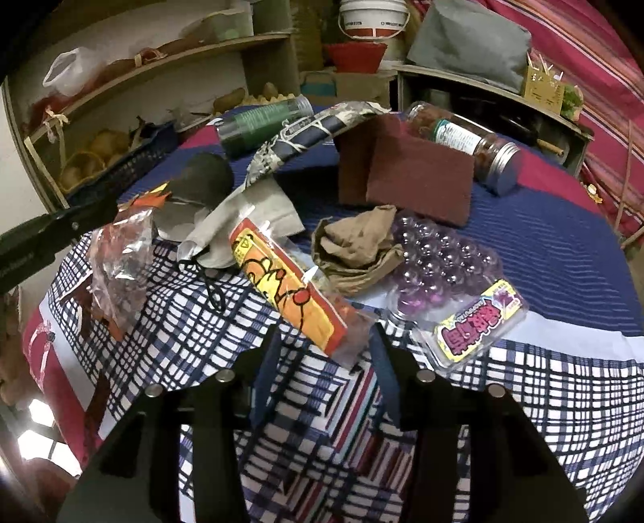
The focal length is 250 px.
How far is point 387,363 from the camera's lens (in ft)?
0.286

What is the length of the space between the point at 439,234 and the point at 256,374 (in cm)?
14.2

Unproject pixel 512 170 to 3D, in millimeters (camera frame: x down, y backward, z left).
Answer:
(-91, -175, -184)

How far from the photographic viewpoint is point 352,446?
0.091 metres

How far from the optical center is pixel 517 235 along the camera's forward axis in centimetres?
16.2

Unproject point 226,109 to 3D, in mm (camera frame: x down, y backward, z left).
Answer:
(-552, -708, 344)

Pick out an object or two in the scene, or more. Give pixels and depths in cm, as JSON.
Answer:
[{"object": "orange snack wrapper", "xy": [290, 290], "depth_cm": 12.3}]

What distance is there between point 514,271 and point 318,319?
146mm

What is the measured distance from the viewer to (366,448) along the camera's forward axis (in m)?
0.090

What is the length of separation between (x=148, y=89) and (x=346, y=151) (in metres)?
0.794

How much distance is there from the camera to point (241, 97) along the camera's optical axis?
2.468 ft

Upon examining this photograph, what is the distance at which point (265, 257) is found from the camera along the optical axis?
5.29 inches

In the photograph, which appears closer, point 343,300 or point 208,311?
point 343,300

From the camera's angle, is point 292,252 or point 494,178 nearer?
point 292,252

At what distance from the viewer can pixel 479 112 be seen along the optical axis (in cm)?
71.7

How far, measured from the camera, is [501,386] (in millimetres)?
60

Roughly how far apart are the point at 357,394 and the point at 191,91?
97.2cm

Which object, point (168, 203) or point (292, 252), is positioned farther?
point (168, 203)
